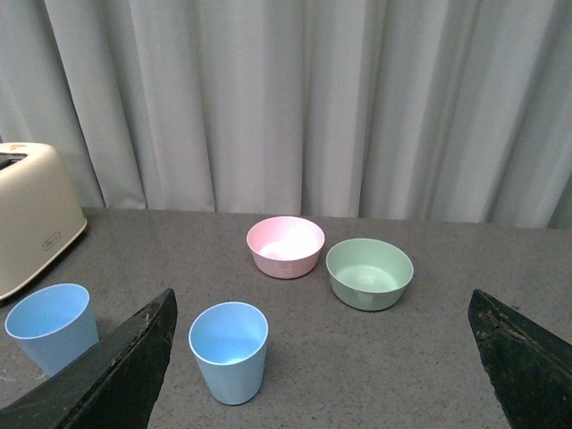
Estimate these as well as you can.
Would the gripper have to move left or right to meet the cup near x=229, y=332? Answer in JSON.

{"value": "left"}

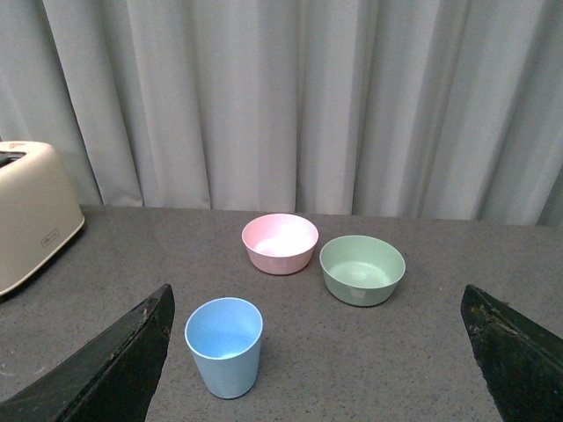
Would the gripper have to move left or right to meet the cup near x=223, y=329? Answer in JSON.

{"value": "left"}

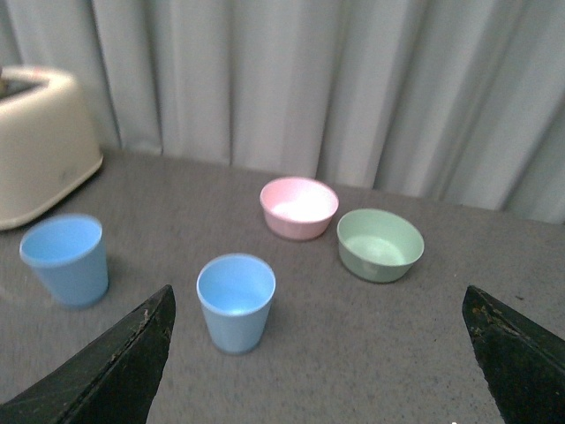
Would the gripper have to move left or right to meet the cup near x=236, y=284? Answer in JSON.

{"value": "left"}

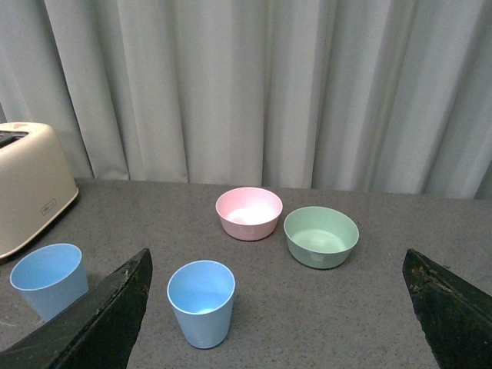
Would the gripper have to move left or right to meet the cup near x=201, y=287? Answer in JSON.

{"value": "left"}

